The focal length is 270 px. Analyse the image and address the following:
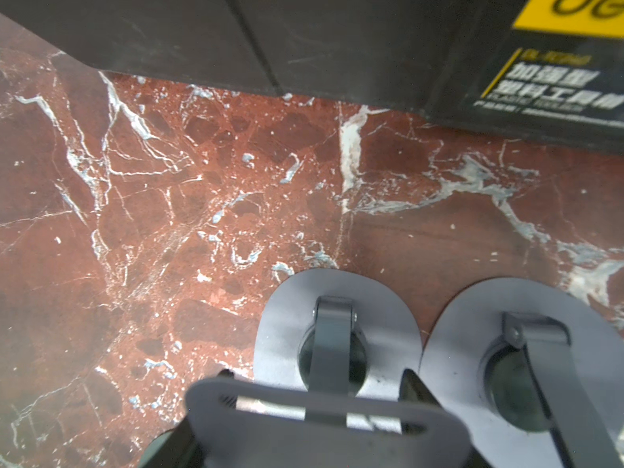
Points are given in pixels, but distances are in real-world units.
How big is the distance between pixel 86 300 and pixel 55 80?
13.4cm

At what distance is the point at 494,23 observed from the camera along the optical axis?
2.57 inches

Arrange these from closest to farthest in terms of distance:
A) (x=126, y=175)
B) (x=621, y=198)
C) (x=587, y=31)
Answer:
(x=587, y=31) → (x=621, y=198) → (x=126, y=175)

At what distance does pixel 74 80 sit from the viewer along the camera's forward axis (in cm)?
17.2

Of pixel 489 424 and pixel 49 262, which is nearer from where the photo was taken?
pixel 489 424

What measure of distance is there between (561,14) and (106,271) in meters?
0.217

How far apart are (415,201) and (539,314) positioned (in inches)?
2.77

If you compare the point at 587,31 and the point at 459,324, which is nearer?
the point at 587,31

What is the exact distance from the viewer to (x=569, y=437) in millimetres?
85

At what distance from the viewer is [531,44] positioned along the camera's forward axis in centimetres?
6.8

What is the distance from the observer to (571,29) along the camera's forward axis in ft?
0.202

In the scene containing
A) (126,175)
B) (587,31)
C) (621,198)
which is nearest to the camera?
(587,31)

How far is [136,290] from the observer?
0.517 feet

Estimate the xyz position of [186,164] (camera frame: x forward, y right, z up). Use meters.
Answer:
(0.155, -0.072, 0.037)

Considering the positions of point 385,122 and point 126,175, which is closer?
point 385,122

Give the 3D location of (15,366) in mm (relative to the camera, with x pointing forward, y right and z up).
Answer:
(171, -187, -78)

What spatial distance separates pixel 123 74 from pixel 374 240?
17.9 centimetres

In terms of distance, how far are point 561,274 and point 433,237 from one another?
56 millimetres

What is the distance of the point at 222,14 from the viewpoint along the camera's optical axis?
0.087 metres

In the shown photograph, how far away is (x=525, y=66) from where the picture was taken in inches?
2.98

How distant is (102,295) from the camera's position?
6.36 inches

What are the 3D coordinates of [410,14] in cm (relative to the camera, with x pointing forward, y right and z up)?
(7.0, 2.6, 5.4)

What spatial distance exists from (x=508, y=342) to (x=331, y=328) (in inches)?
3.07
